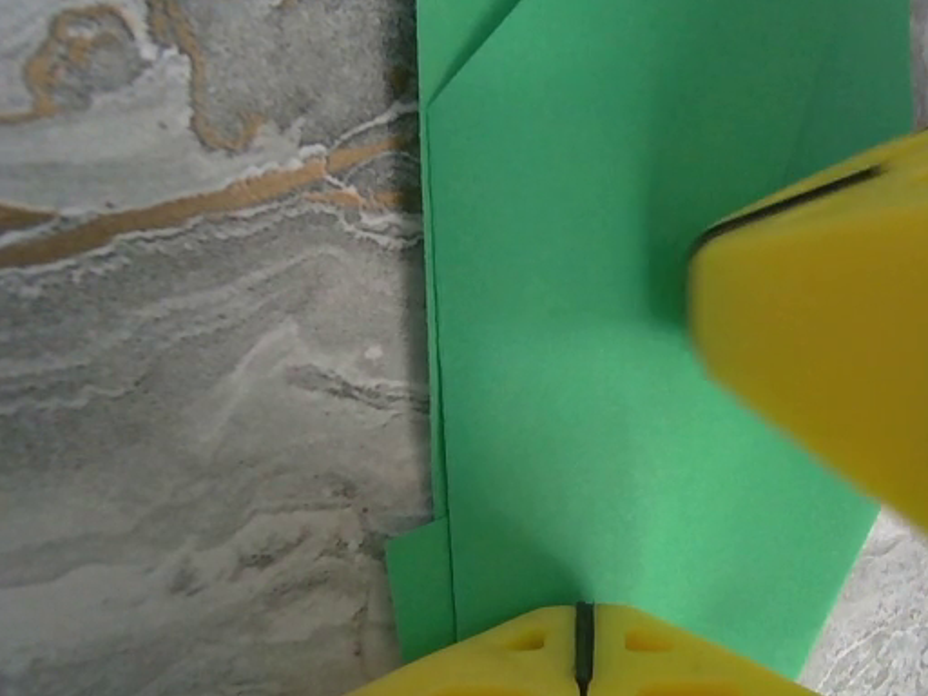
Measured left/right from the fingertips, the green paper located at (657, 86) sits 0.9 cm right.
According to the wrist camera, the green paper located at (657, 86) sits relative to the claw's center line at 6.7 cm up.
